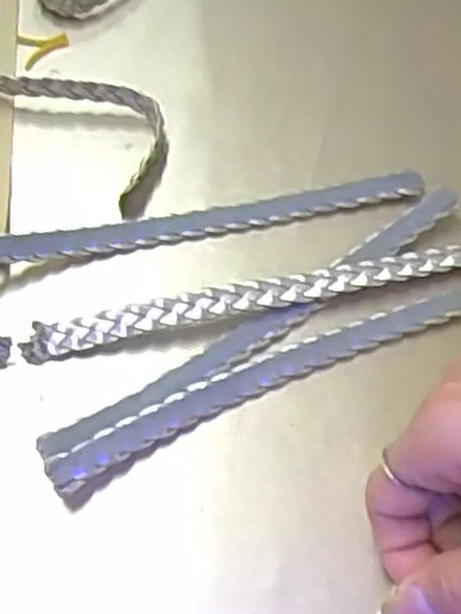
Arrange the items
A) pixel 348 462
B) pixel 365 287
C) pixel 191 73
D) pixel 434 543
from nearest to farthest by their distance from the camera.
pixel 434 543, pixel 348 462, pixel 365 287, pixel 191 73

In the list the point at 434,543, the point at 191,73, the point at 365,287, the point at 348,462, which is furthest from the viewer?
the point at 191,73

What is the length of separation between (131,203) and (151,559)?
14.7 cm

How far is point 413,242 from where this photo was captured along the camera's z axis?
334 millimetres

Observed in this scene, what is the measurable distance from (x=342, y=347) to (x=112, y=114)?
148 millimetres

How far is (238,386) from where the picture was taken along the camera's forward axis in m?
0.30

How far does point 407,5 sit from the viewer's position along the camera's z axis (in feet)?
1.40

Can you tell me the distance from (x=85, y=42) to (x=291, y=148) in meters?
0.11

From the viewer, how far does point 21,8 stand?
39.4cm

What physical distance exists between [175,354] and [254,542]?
0.08 meters

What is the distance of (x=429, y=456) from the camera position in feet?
0.76

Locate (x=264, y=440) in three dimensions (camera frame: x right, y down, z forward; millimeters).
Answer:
(12, 48, 292)

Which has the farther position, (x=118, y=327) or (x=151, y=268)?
(x=151, y=268)

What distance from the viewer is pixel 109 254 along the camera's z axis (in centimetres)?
32.7

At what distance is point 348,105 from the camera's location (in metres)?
0.38

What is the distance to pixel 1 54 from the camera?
0.38 metres

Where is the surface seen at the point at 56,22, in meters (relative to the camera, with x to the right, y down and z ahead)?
(-0.081, -0.132, 0.394)

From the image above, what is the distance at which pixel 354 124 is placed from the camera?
37.4 centimetres

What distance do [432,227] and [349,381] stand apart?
2.98 inches

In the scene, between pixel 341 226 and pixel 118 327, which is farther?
pixel 341 226

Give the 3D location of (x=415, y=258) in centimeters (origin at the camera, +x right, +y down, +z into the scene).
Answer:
(7.2, -1.9, 32.9)

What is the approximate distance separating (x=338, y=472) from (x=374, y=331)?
0.06 m

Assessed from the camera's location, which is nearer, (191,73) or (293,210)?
(293,210)
